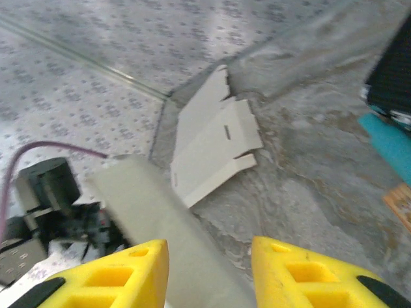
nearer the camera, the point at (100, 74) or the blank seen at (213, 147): The blank seen at (213, 147)
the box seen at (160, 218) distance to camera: 11.9 cm
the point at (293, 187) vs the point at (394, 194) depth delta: 12.0 cm
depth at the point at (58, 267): 73.4 cm
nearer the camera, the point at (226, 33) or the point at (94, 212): The point at (94, 212)
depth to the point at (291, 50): 47.4 cm
